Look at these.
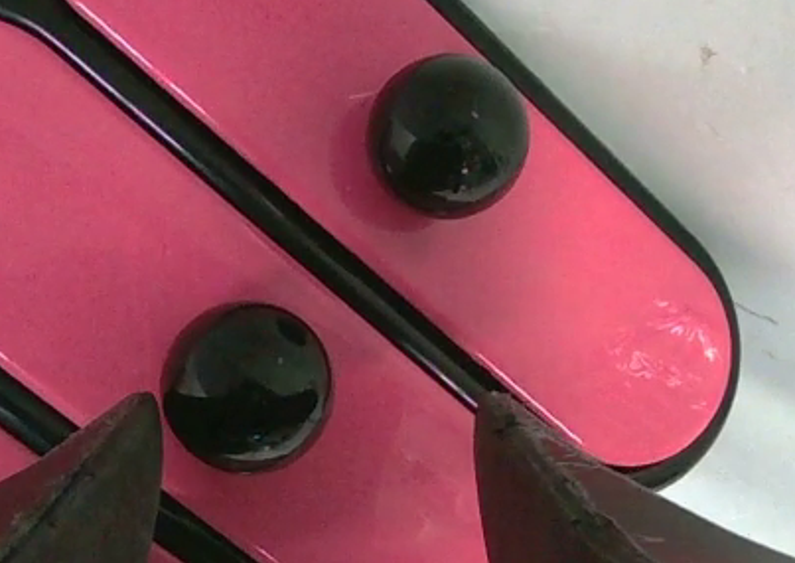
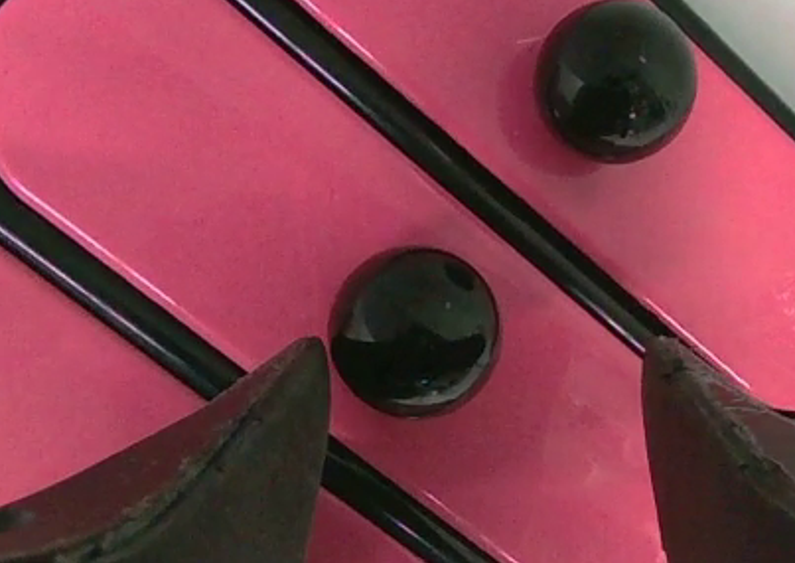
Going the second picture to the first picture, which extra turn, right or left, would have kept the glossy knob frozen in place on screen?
Left
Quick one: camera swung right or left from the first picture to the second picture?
Left
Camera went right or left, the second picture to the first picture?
Right
